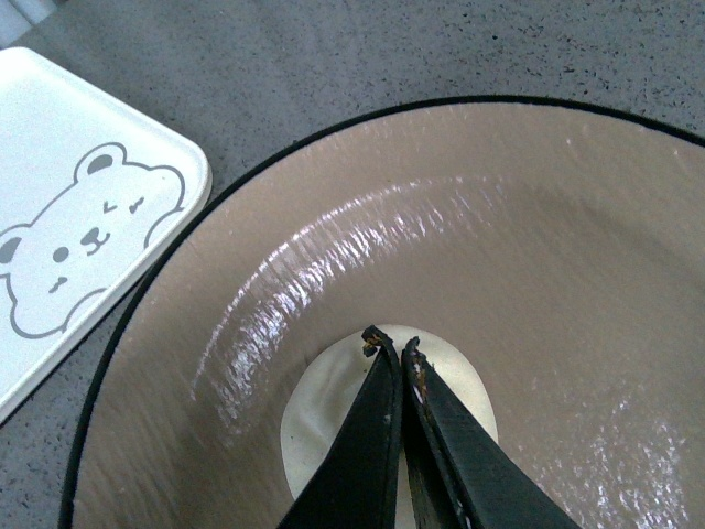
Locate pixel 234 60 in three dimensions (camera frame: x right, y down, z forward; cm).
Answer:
(-7.9, -14.0, 29.1)

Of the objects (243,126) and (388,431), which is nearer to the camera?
(388,431)

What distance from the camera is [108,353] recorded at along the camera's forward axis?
0.14m

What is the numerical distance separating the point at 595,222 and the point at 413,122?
0.07 m

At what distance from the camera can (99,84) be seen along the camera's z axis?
12.48 inches

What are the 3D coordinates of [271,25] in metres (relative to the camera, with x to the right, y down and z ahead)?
(-0.055, -0.168, 0.299)

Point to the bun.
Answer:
(457, 379)

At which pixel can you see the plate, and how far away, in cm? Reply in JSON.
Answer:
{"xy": [496, 243], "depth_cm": 15.6}

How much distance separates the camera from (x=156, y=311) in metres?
0.15

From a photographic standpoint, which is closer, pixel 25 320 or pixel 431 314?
pixel 431 314

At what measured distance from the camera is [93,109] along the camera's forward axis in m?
0.30

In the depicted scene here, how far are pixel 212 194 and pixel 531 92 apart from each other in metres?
0.17

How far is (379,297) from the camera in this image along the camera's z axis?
0.16m

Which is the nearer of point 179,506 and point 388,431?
point 388,431

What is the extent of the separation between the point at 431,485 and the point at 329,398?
0.06 m

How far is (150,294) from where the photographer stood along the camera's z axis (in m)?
0.15

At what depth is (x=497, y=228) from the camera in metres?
0.16

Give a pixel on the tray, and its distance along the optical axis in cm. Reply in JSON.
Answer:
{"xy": [43, 121], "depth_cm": 31.2}

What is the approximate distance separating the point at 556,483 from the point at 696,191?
3.70 inches

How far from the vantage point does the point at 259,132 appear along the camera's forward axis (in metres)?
0.25
